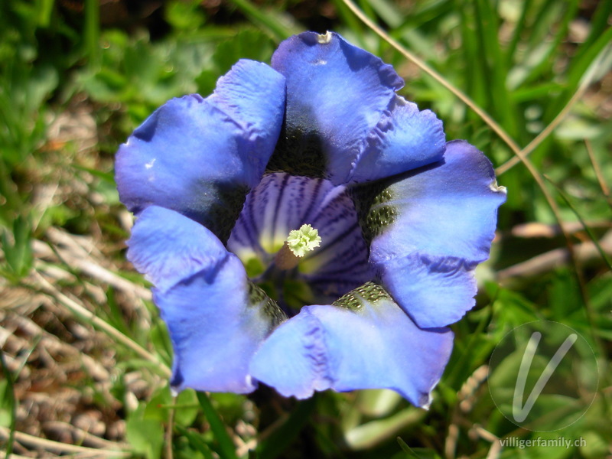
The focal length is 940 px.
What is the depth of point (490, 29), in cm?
14.1
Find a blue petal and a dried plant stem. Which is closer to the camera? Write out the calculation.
Blue petal: pixel (354, 349), depth: about 10.3 cm
Dried plant stem: pixel (99, 323), depth: about 13.5 cm
Comparison: 10.3 < 13.5
Answer: blue petal
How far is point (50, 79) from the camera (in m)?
0.159
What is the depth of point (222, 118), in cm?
10.7
